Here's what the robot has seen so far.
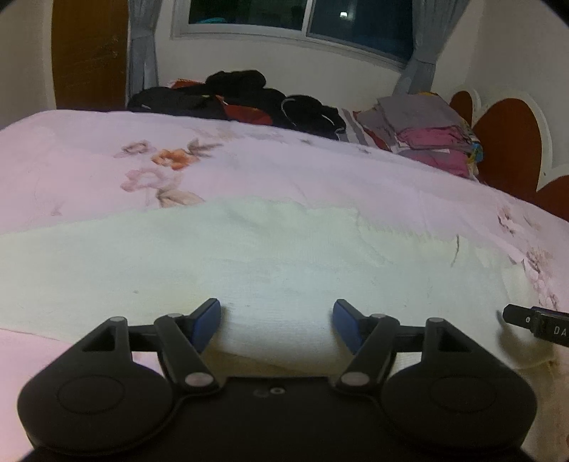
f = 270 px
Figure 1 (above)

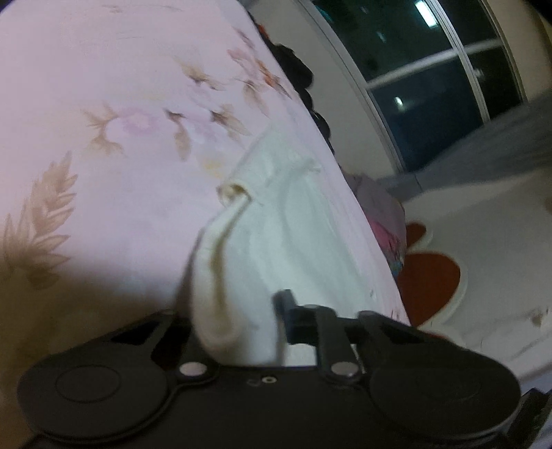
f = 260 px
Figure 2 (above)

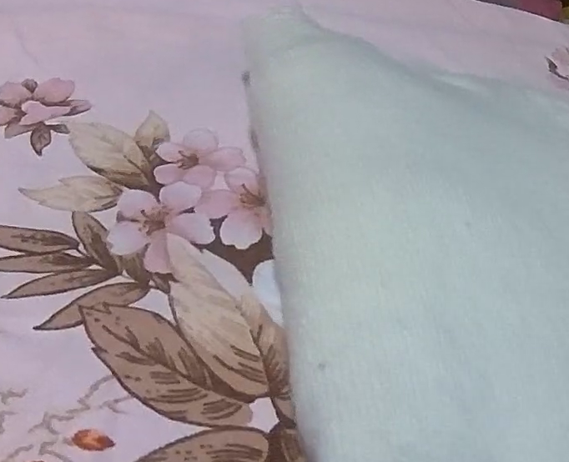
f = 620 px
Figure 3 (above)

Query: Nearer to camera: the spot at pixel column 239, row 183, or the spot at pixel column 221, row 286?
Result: the spot at pixel column 221, row 286
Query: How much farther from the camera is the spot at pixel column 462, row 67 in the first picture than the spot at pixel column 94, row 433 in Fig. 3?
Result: 111.1 centimetres
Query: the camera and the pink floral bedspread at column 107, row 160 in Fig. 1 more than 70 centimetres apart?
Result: no
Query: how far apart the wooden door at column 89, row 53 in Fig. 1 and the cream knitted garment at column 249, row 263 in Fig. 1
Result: 229.8 centimetres
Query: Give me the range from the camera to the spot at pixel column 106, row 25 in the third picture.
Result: 34.5 centimetres
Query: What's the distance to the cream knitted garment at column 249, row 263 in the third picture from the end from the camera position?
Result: 20.7 centimetres
